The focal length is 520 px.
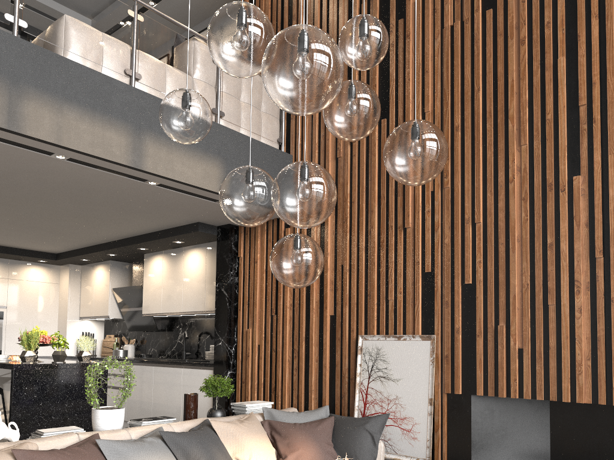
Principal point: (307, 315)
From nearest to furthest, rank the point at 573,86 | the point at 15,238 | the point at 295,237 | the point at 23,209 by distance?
the point at 295,237 < the point at 573,86 < the point at 23,209 < the point at 15,238

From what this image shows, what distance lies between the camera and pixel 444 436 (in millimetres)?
4050

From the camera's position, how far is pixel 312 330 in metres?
4.92

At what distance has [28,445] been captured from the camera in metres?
2.77

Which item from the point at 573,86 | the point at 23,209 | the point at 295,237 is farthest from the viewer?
the point at 23,209

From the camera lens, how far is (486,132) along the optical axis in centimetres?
397

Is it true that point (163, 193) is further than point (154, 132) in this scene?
Yes

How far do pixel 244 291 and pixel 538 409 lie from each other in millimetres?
3048

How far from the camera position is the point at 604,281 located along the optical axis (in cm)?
340

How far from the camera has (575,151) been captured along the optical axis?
11.7 feet

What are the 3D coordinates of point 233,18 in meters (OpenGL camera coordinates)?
(-0.22, 0.90, -1.59)

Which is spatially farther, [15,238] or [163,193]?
[15,238]

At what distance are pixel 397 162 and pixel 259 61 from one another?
590mm

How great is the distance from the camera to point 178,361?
614cm

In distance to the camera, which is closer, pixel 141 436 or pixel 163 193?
pixel 141 436

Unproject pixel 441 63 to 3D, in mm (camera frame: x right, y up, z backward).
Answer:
(1089, 2037, -4244)

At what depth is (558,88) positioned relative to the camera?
3625 mm

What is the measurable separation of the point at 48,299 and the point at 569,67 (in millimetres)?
7381

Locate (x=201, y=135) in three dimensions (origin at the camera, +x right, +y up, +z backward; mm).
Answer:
(-372, 638, -1855)

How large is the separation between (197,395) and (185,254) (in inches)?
107

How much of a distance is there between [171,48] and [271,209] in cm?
295

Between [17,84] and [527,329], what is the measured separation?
3.70 metres

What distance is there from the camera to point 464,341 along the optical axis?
399 centimetres
